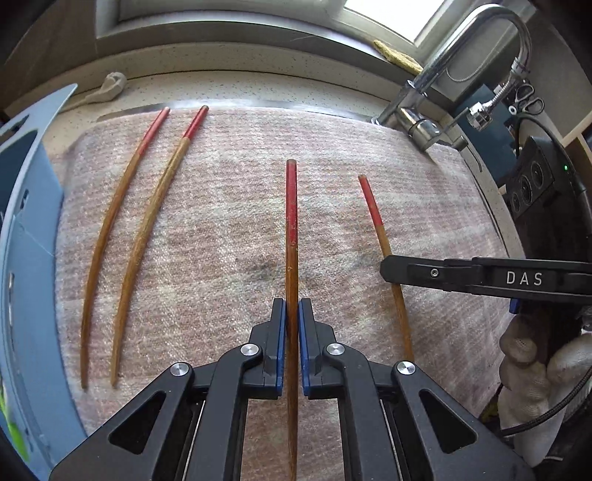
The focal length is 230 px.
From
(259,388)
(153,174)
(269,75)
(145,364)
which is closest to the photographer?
(259,388)

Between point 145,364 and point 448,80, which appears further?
point 448,80

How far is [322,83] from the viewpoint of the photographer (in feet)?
1.078

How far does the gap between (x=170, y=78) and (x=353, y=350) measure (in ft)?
1.220

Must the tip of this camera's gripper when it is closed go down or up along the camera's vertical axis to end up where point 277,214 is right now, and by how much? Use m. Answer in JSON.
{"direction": "up", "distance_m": 0.056}

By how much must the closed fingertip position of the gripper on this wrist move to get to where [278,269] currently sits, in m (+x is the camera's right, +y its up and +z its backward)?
(-0.008, 0.021, -0.010)

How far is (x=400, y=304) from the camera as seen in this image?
0.493 feet

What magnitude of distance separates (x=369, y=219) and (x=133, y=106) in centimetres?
30.2

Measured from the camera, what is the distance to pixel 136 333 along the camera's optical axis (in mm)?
98

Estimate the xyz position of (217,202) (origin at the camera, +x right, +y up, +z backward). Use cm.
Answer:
(-4.9, 2.9, -14.4)

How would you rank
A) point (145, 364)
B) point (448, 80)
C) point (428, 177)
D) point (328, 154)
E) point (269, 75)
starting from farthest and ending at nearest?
point (448, 80) → point (269, 75) → point (428, 177) → point (328, 154) → point (145, 364)

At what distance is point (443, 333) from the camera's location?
0.162m

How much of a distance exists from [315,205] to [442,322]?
0.156 m

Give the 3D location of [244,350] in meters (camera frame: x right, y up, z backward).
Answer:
(-0.018, -0.040, -0.079)

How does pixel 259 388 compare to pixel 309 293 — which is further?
pixel 309 293

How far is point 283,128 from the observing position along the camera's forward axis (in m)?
0.190

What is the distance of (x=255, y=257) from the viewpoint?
138 mm

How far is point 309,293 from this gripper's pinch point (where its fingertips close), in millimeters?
16

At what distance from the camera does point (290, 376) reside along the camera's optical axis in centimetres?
10.7

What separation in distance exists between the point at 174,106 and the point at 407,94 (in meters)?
0.303

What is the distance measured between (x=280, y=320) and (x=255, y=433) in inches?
3.00

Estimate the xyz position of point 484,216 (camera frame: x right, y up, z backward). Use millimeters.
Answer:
(317, 49, -274)

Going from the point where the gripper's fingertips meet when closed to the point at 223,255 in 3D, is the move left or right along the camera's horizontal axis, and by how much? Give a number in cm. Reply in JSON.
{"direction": "left", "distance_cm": 4.1}

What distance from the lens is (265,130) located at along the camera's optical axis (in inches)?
7.21

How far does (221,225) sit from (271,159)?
0.070 meters

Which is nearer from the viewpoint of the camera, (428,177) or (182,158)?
(182,158)

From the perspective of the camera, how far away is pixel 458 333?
0.167m
